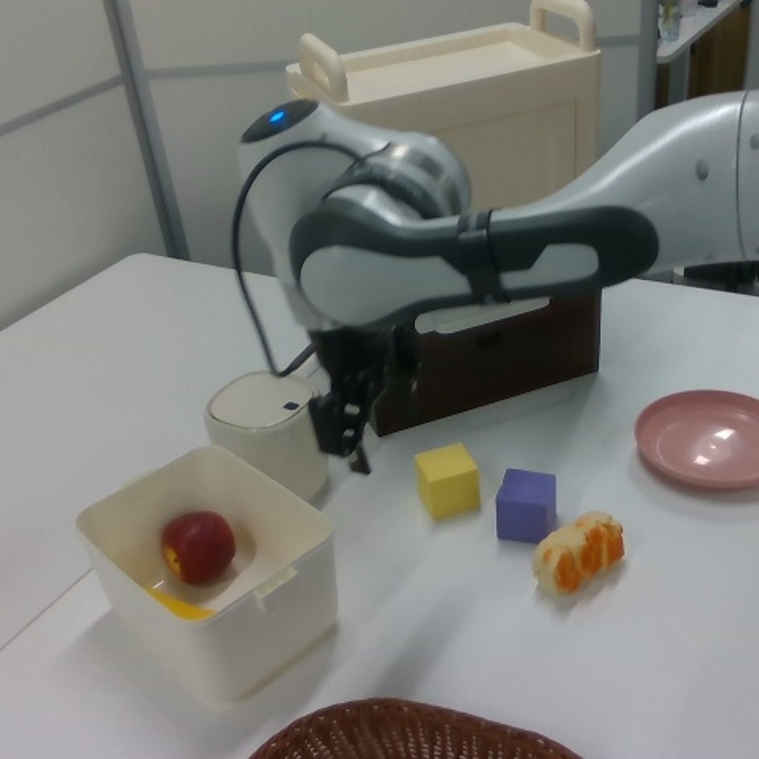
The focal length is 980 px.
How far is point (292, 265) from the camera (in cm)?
69.4
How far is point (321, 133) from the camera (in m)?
0.738
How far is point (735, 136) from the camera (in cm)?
61.3
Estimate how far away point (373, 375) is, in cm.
90.9
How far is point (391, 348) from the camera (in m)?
0.880
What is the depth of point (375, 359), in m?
0.867
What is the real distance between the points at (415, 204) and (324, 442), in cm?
28.1
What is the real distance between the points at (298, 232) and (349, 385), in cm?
22.6
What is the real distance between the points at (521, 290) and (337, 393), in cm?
27.6
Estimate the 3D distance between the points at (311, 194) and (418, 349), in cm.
25.1
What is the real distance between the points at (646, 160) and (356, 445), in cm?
40.2
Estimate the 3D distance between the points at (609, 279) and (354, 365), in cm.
29.5
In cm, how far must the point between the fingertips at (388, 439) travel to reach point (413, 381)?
6.3
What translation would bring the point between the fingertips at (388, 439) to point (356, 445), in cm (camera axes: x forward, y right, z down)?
-6.4, -2.8, 0.2
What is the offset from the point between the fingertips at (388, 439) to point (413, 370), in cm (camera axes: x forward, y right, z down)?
-0.5, 2.5, -6.8
